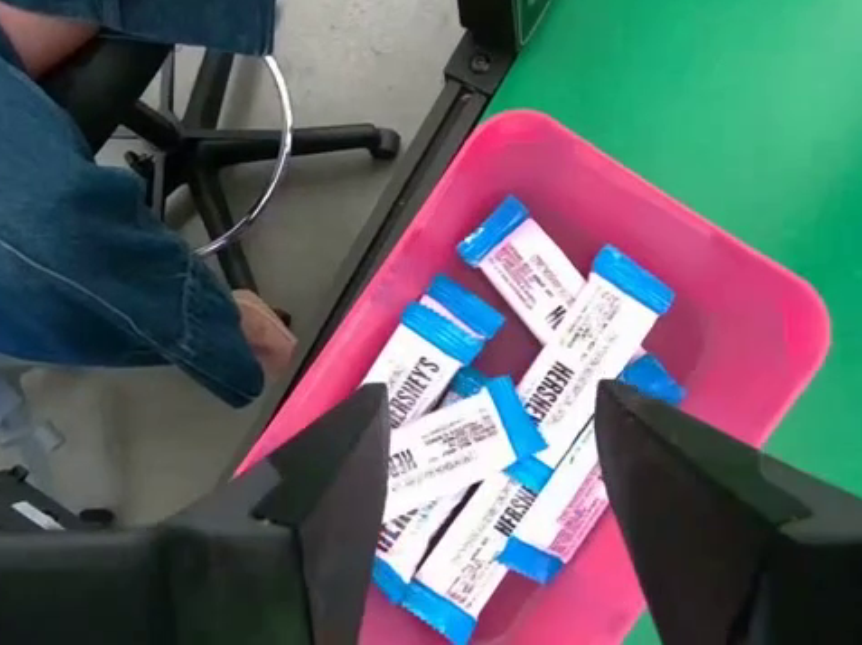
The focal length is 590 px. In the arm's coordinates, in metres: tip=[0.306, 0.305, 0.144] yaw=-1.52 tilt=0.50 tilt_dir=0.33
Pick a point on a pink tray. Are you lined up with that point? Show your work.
Pink tray: at (761, 320)
Spot straight below the gripper: (508, 401)
Error right in the image ~ 0.087 m
Error up in the image ~ 0.028 m
Image right, in the arm's axes = (cos(yaw), sin(yaw)) = (cos(-1.52), sin(-1.52)) = (0.051, -0.999)
Image up, in the arm's axes = (-sin(yaw), cos(yaw)) = (0.999, 0.051)
Move = error right * image right + error up * image up = 0.087 * (0.051, -0.999) + 0.028 * (0.999, 0.051) = (0.032, -0.085) m
Goal = tip + move = (0.306, 0.305) + (0.032, -0.085) = (0.338, 0.220) m
Distance to move = sqrt(0.032**2 + (-0.085)**2) = 0.091 m
Lined up (within 0.02 m)? 0.091 >= 0.02, so no
